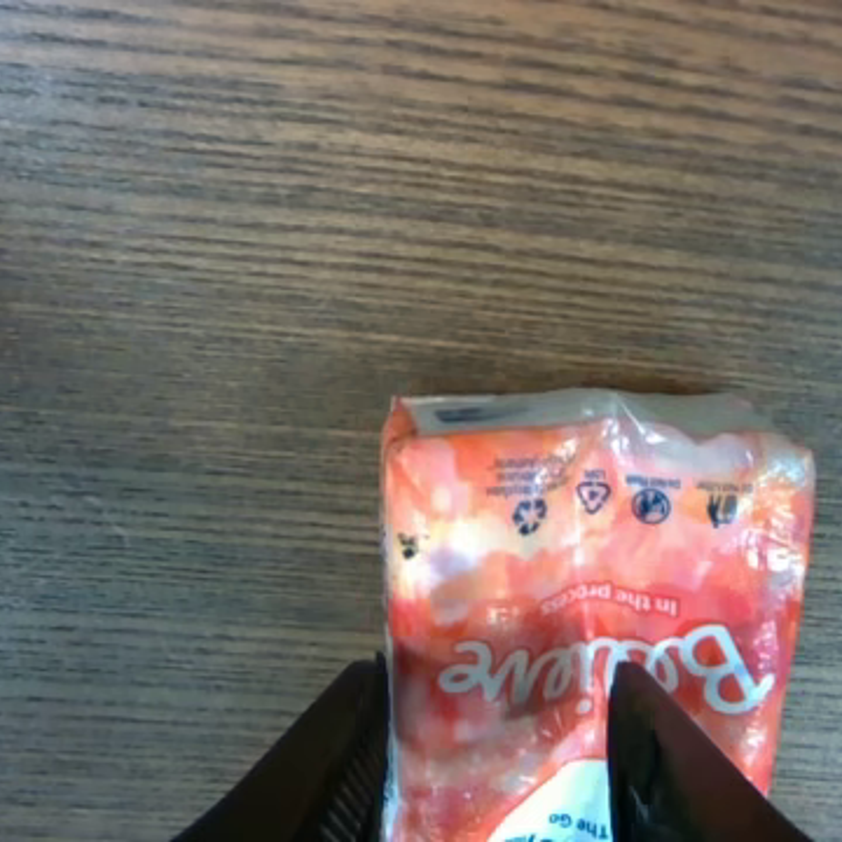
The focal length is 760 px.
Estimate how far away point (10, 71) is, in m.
0.098
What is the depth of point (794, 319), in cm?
11.3
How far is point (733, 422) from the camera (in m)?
0.103
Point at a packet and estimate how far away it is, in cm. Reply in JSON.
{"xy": [595, 518], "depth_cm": 9.2}
